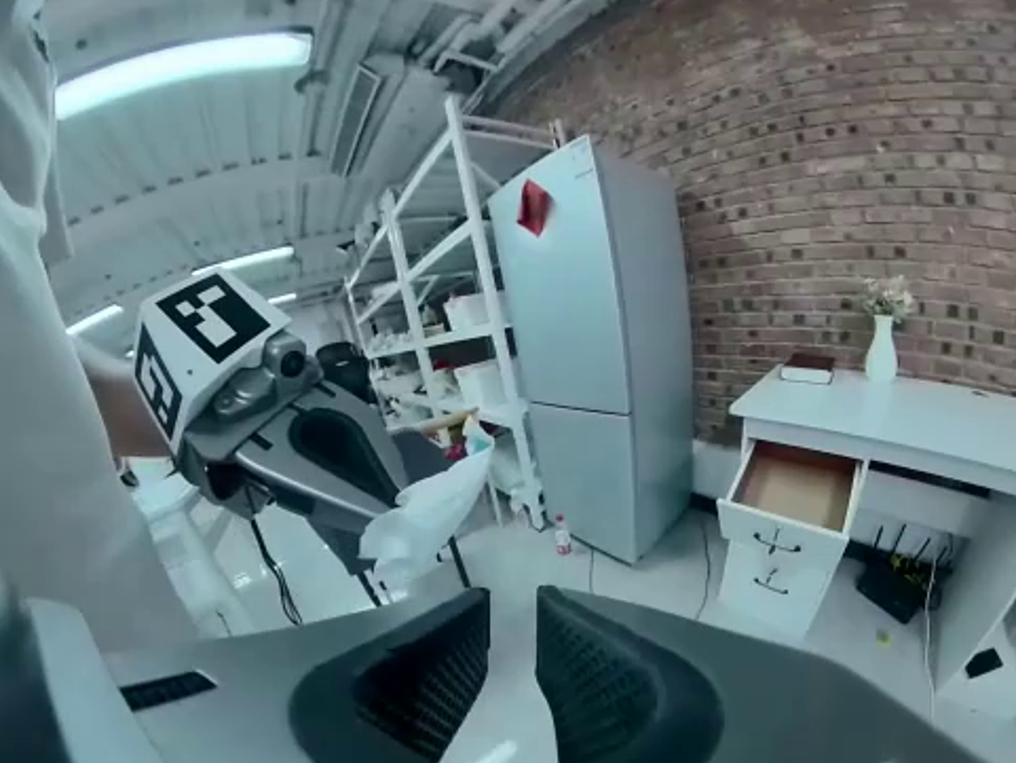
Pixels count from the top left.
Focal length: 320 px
the fridge seen at <596, 286> span across - 737 mm
sensor-to-fridge seen at <596, 286> distance - 944 mm
camera depth of the drawer seen at <788, 504> - 704 mm
distance from the drawer seen at <788, 504> to the fridge seen at <596, 286> - 858 mm
